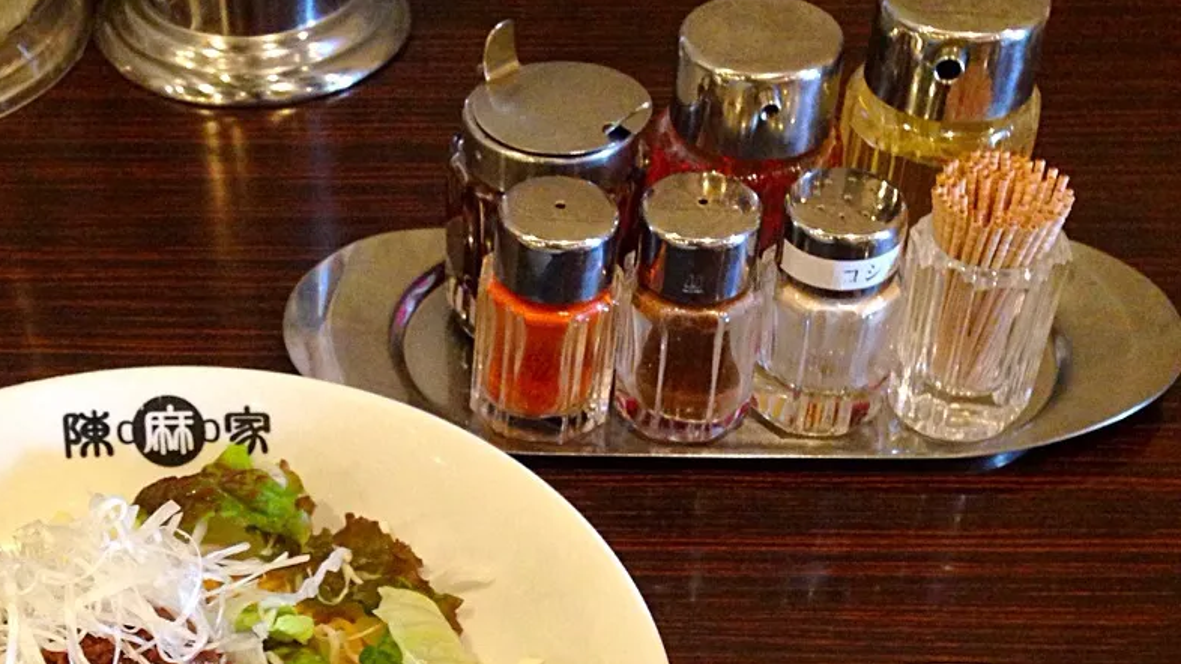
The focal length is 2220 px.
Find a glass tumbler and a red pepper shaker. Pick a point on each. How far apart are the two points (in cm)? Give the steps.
Glass tumbler: pixel (974, 338), depth ≈ 68.1 cm
Red pepper shaker: pixel (546, 311), depth ≈ 66.5 cm
Difference across the image ≈ 13.2 cm
Depth difference = 68.1 − 66.5 = 1.6 cm
Total distance = √(difference across the image² + depth difference²) = √(13.2² + 1.6²) = 13.3 cm
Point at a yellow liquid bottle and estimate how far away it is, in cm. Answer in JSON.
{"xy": [947, 69], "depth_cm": 70.0}
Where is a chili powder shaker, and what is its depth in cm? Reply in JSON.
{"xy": [535, 147], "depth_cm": 67.6}
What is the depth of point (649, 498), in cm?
68.6
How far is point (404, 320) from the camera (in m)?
0.74
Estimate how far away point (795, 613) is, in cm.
65.2
